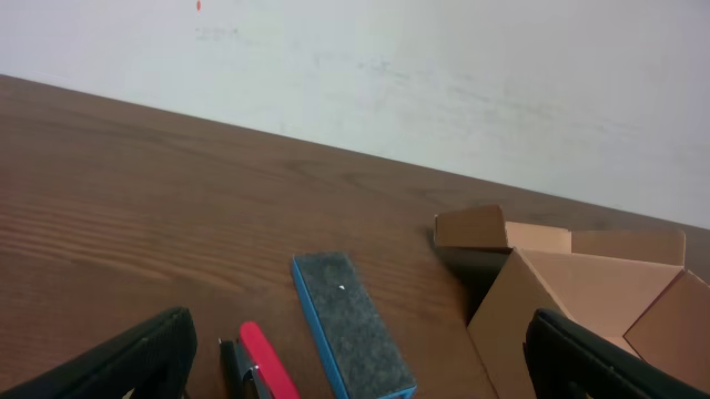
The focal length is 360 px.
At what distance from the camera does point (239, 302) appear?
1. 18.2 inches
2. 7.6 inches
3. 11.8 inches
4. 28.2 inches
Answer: 3
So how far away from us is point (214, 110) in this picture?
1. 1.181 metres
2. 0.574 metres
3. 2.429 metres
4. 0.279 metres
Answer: 2
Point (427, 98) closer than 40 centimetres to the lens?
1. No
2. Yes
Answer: 1
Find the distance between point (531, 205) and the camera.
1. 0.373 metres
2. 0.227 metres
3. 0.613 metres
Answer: 3
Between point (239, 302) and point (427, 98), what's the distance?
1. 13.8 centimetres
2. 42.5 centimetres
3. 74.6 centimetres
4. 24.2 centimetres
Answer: 2
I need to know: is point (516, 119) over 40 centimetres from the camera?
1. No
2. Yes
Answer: 2
